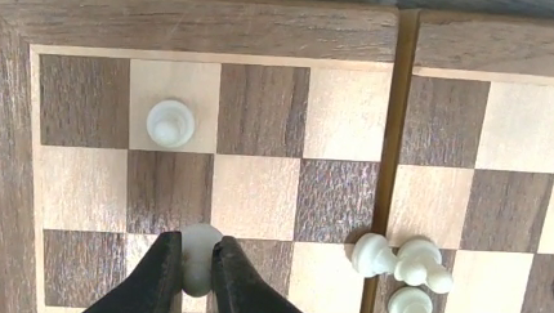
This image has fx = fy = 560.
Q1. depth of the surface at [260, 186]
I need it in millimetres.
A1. 196 millimetres

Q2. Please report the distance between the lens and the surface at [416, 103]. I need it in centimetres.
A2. 19.8 centimetres

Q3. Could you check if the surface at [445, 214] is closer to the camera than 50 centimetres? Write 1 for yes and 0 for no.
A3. 1

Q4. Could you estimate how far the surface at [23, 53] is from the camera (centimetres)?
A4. 17.5 centimetres

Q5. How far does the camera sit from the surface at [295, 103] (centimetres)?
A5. 19.1 centimetres

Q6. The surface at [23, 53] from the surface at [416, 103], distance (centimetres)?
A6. 13.3 centimetres

